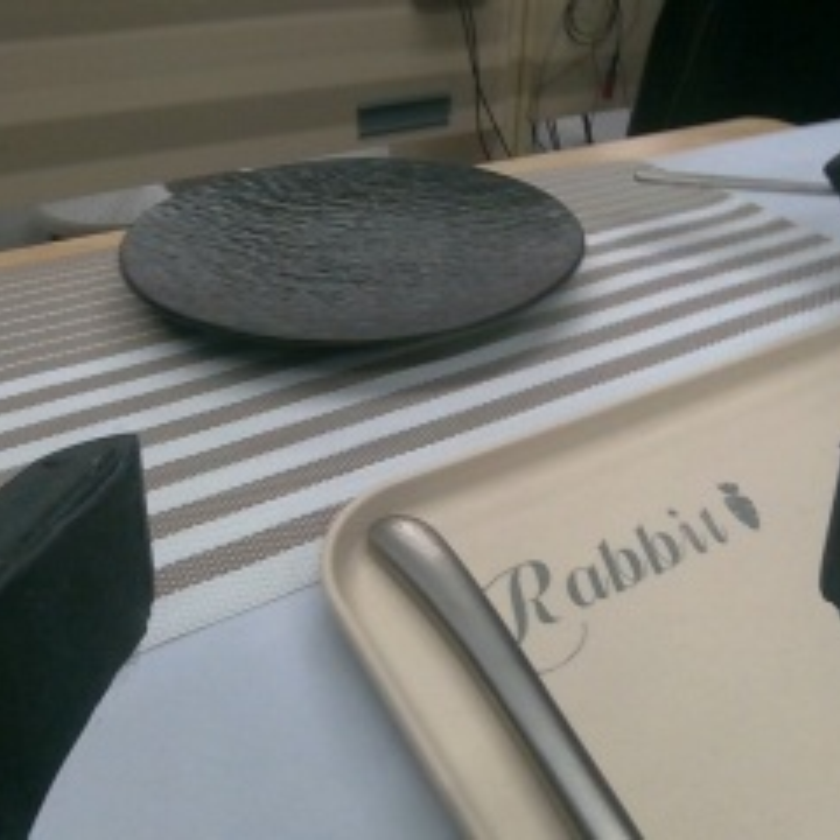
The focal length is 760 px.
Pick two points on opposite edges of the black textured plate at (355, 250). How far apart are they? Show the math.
Actual span: about 19.8 cm
Edges: (120, 250), (582, 250)
Span in the image = 582 - 120 = 462 px
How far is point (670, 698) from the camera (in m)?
0.170
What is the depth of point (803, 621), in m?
0.188
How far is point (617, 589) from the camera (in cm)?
19.7
